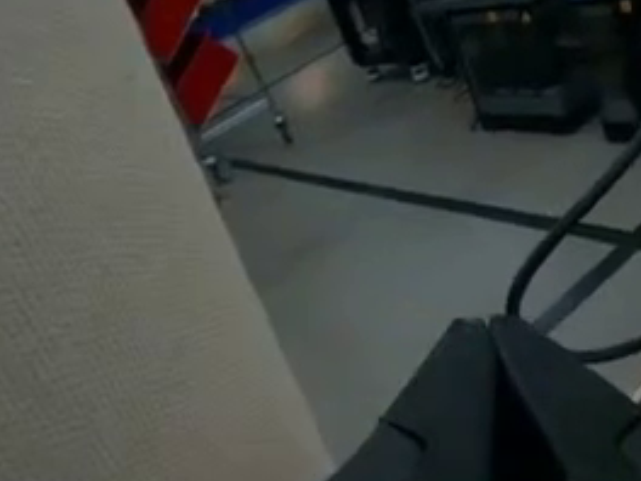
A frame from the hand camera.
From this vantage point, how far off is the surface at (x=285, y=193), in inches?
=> 137 inches
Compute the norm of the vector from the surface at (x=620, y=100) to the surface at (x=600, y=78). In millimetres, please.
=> 105 millimetres
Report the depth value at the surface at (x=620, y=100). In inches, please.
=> 101 inches
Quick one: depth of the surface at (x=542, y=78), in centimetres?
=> 282 centimetres
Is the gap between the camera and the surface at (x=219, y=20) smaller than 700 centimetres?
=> yep
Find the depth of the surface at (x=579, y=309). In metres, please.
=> 1.93 metres
